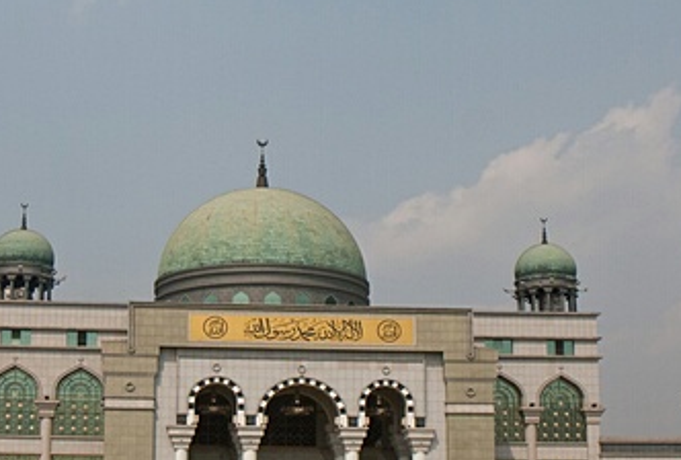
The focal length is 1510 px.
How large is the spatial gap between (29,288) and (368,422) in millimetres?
15495

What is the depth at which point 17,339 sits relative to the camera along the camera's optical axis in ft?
182

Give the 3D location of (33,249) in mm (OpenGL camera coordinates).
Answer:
(-12296, -791, -60058)

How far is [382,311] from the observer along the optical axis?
5340 centimetres

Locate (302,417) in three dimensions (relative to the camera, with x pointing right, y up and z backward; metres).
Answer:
(-1.44, -6.99, -56.82)

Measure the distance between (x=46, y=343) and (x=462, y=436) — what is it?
15662 millimetres

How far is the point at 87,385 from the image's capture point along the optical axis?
55378 mm

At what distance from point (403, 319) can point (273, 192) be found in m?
9.42

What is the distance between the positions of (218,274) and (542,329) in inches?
499

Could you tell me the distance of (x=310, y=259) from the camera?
5764 cm

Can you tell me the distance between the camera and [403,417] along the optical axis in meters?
52.9

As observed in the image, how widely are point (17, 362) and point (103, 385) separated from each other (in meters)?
4.39

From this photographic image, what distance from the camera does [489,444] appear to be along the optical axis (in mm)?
52450

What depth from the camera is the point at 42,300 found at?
2253 inches

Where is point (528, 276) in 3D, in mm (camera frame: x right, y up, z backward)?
(7767, -1892, -63267)

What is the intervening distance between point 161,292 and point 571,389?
1629cm

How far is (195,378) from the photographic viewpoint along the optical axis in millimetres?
51851

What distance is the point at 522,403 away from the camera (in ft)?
188
